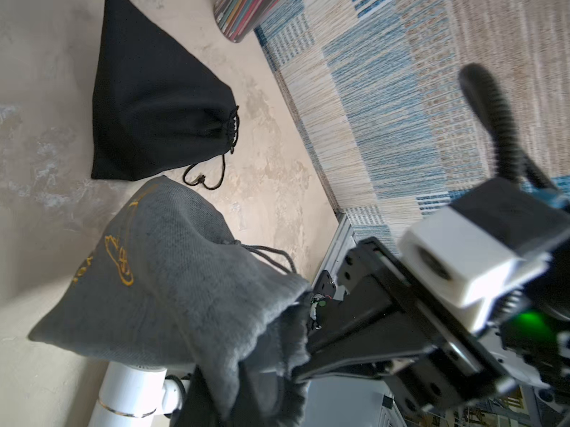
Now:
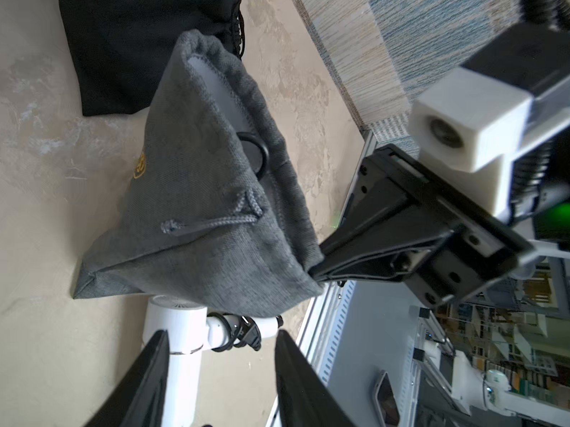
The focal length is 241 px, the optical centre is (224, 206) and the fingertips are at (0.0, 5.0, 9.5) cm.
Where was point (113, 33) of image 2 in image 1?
[131, 125]
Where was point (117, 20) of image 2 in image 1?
[136, 117]
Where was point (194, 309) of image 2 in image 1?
[153, 371]
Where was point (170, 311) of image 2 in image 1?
[131, 370]
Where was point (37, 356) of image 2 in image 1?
out of view
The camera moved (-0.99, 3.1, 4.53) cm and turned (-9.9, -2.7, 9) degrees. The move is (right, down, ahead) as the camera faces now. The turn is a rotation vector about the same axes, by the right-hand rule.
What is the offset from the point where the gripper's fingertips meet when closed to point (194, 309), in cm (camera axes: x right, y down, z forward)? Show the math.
Match in image 1: (153, 371)
Lens distortion: small, but non-square pixels can throw off triangulation
Estimated depth ≈ 24.8 cm
Right of the camera ≈ -3.1 cm
Down from the camera ≈ 9.9 cm
Offset = (right, down, depth) - fingertips = (-3.1, 9.9, 24.8) - (0.0, 5.0, 9.5) = (-3.1, 4.9, 15.3) cm
Between the fingers? no
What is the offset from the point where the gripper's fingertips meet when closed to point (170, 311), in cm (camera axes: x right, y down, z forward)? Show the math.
Match in image 1: (131, 370)
Lens distortion: small, but non-square pixels can throw off triangulation
Estimated depth ≈ 24.0 cm
Right of the camera ≈ -5.3 cm
Down from the camera ≈ 9.7 cm
Offset = (right, down, depth) - fingertips = (-5.3, 9.7, 24.0) - (0.0, 5.0, 9.5) = (-5.3, 4.7, 14.5) cm
Between the fingers? no
